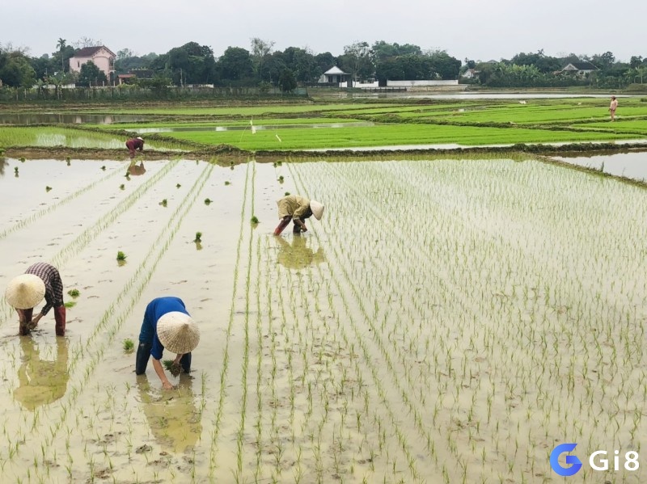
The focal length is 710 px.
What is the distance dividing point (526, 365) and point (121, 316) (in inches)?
141

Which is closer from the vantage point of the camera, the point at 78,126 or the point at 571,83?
the point at 78,126

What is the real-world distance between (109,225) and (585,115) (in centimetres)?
2315

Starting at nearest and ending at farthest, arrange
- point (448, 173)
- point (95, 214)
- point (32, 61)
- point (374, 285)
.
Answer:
point (374, 285) → point (95, 214) → point (448, 173) → point (32, 61)

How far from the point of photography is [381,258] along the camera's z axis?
27.2 feet

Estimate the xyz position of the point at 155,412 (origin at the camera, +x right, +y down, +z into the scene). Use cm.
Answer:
(-110, 112, 469)

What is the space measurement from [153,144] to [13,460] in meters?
18.6

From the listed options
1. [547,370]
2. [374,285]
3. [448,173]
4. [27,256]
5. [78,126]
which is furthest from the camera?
[78,126]

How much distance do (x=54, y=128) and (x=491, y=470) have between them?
2683 centimetres

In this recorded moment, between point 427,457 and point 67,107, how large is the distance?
45.8m

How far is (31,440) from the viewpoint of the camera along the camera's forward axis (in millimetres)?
4355

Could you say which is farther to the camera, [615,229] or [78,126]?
[78,126]

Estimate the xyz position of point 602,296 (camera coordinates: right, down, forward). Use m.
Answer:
(2.66, 0.52, 6.80)

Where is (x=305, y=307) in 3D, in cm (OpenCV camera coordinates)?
(-17, 61, 669)

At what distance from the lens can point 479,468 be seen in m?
3.95

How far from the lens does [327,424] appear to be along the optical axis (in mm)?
4453

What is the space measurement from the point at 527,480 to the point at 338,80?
76.9 meters

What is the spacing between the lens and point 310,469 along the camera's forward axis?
400cm

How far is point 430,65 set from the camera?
74.8 metres

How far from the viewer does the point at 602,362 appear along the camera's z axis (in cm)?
527

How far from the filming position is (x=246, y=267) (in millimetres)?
8102

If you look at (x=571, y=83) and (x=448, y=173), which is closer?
(x=448, y=173)

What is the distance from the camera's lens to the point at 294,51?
6700 cm
